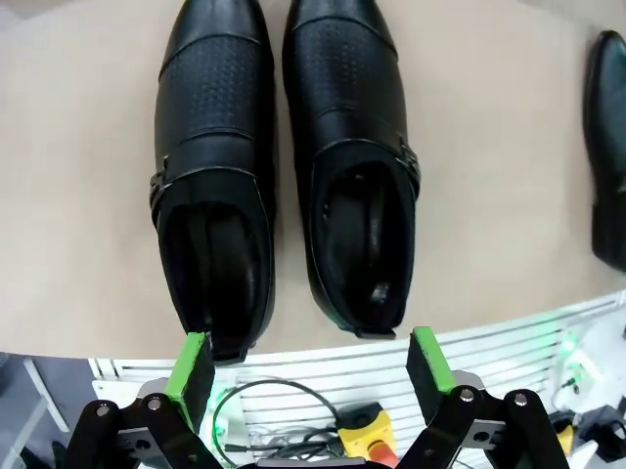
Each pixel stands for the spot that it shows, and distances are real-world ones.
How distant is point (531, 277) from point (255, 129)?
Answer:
0.321 m
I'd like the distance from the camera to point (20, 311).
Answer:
0.278 m
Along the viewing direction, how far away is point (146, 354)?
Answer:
0.306 m
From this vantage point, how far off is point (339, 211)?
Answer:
0.200 m
